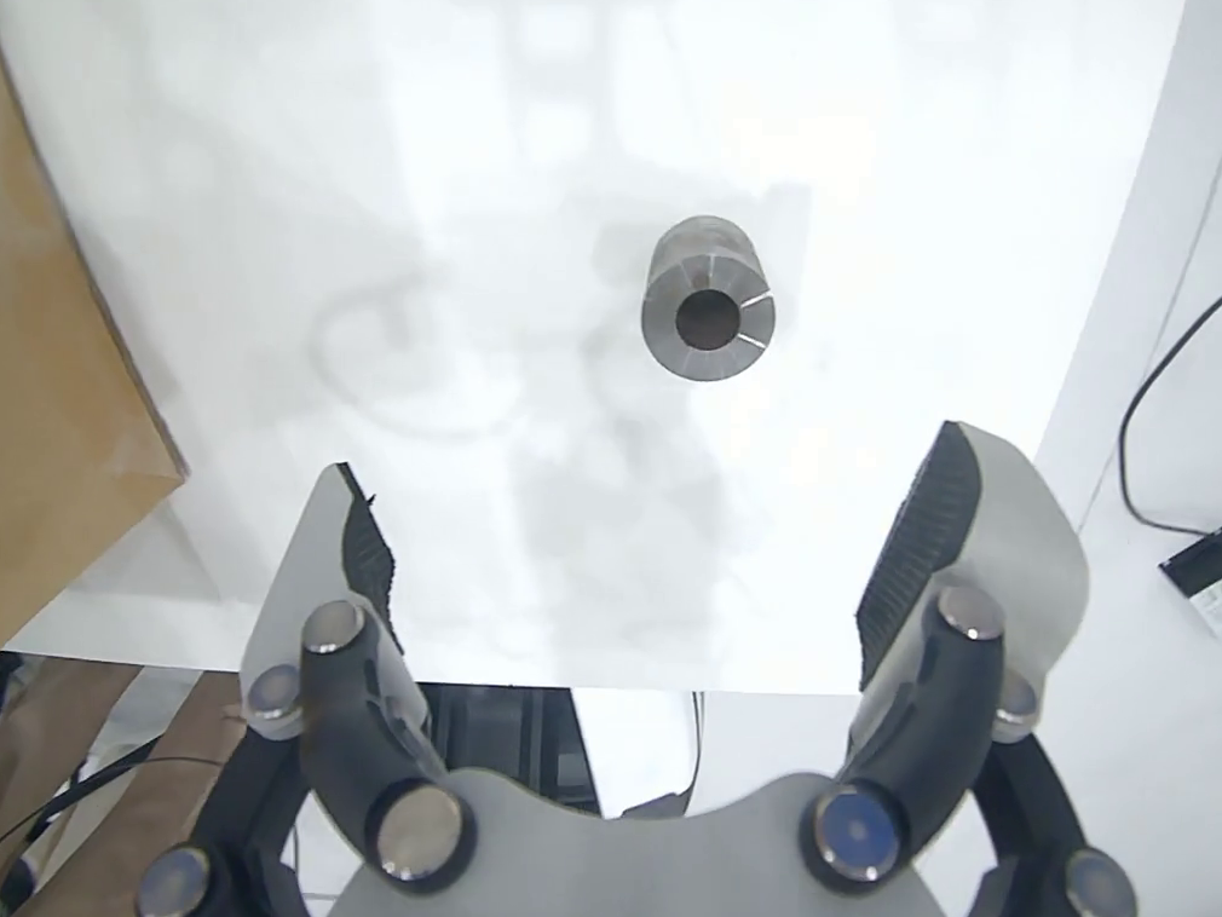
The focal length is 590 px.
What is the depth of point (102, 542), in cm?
22.5
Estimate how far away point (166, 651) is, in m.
0.329
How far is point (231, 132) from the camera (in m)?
0.193
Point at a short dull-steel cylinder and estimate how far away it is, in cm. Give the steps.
Position in the image: (710, 316)
Opposite edges: (644, 298), (772, 298)
Apparent size = 772 - 644 = 128 px
True size ~ 3.5 cm
Distance = focal length * true size / apparent size = 590 * 3.5 / 128 = 16.1 cm
